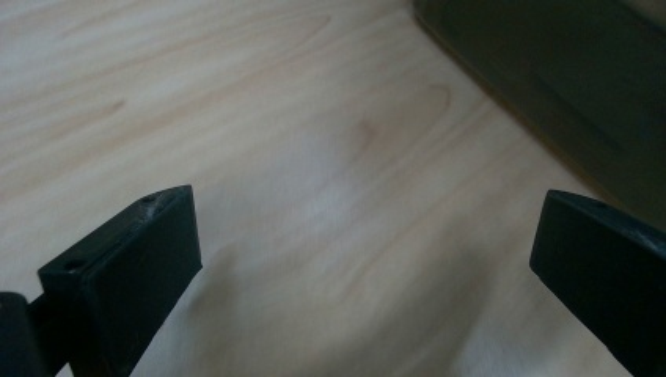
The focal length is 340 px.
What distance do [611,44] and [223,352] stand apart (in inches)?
6.03

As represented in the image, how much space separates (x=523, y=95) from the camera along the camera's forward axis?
0.141 m

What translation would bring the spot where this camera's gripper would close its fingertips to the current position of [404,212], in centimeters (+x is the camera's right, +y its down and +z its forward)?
(1.6, 0.1, 0.7)

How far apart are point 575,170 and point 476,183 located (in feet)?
0.145

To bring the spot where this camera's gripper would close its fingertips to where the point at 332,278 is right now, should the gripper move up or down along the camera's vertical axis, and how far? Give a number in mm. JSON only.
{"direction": "down", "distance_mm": 21}

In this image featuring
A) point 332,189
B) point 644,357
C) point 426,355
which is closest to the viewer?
point 644,357

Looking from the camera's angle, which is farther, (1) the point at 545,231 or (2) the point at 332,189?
(2) the point at 332,189

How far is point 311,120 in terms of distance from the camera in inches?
5.32

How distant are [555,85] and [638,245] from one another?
0.289ft

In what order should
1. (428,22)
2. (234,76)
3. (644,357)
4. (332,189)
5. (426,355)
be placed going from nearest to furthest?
1. (644,357)
2. (426,355)
3. (332,189)
4. (234,76)
5. (428,22)

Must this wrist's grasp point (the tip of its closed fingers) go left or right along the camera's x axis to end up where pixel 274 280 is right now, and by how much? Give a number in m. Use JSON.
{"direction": "left", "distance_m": 0.028}

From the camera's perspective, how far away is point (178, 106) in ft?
0.434

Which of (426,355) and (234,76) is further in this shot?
(234,76)

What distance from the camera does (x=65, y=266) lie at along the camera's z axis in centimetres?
5.4

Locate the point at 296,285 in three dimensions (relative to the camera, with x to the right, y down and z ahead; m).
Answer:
(-0.011, 0.030, 0.105)

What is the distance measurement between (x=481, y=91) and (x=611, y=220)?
97 millimetres

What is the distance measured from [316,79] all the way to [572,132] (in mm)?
104

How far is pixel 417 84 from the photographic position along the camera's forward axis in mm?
150

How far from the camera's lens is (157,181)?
0.117 meters

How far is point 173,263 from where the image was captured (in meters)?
0.075

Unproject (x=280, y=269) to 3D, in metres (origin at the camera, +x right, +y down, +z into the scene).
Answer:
(-0.016, 0.025, 0.107)

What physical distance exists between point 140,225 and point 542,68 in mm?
145

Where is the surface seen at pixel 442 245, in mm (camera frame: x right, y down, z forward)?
(37, 19, 116)

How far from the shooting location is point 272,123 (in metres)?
0.133

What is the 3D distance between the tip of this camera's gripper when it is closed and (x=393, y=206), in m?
0.014

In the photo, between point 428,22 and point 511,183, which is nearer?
point 511,183

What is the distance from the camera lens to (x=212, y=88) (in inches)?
5.43
